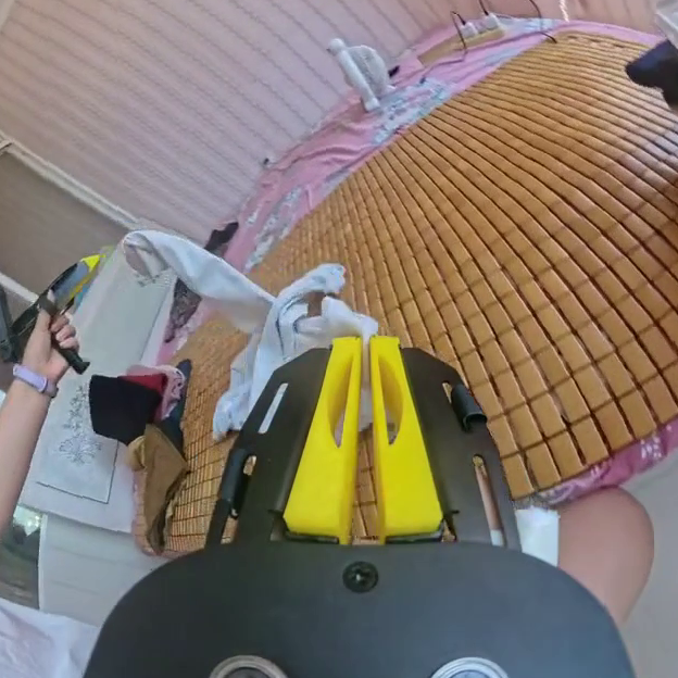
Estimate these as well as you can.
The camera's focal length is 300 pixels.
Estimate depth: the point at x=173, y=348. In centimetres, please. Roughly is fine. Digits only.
131
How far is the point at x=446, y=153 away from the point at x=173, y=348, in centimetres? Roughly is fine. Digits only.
133
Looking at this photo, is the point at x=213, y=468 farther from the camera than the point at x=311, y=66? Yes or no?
no
